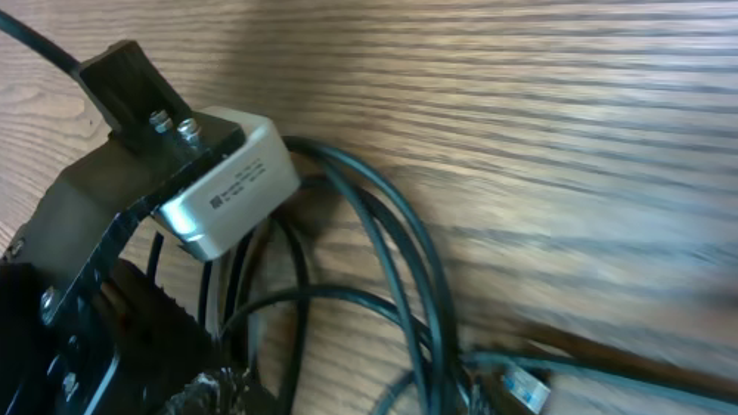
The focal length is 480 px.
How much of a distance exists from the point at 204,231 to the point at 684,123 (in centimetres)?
12.7

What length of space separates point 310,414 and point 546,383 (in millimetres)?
98

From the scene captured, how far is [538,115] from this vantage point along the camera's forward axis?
13.7 cm

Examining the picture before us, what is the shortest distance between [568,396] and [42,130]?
0.398 meters

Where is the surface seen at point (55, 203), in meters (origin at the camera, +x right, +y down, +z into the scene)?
(-0.097, -0.001, 0.144)

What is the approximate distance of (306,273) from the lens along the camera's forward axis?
18.8 cm

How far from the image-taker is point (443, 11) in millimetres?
155

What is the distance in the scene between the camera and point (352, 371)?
177 millimetres

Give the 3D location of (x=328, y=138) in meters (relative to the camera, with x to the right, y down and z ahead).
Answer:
(-0.016, -0.026, 0.184)

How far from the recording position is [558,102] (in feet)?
0.438

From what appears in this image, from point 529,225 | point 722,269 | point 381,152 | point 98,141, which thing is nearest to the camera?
point 722,269

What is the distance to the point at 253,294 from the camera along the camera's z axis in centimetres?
21.1

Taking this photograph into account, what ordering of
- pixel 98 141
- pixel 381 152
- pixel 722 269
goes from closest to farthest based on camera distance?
pixel 722 269 < pixel 381 152 < pixel 98 141

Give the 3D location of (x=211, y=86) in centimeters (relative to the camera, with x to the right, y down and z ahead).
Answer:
(-7.6, -5.8, 22.9)

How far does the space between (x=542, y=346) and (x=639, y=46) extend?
0.083m

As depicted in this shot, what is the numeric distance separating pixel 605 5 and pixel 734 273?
7.3cm

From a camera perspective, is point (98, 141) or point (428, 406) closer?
point (428, 406)

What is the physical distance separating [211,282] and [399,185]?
116 millimetres

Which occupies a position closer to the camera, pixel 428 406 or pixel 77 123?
pixel 428 406

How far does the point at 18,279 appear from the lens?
4.79 inches

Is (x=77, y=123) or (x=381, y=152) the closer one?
(x=381, y=152)

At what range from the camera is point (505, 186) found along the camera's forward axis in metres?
0.143

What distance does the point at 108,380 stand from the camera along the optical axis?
0.106 meters
